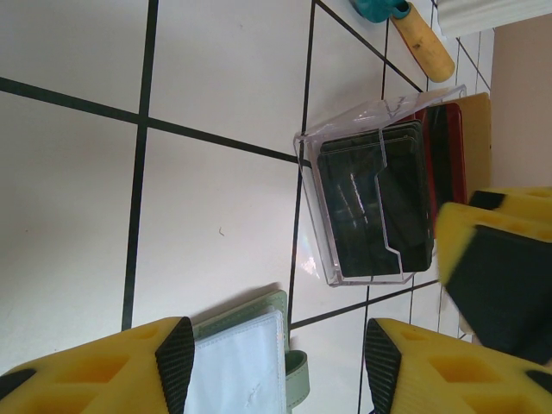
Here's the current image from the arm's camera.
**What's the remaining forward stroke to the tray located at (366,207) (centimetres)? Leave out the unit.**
12.0

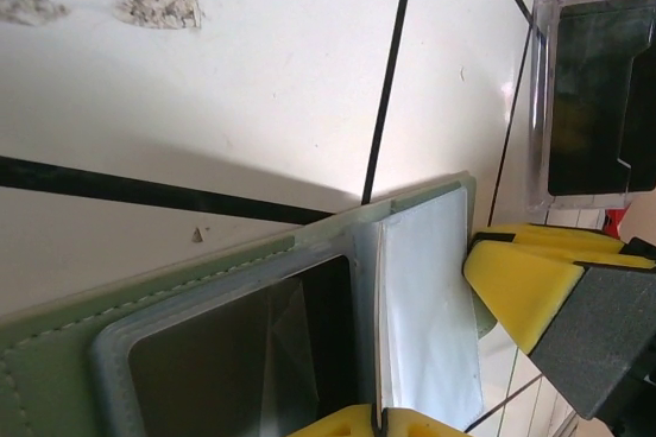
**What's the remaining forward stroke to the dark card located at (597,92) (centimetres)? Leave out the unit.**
16.2

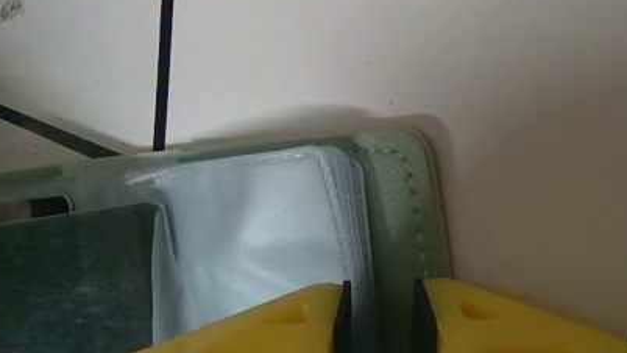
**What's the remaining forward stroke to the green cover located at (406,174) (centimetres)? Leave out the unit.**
1.1

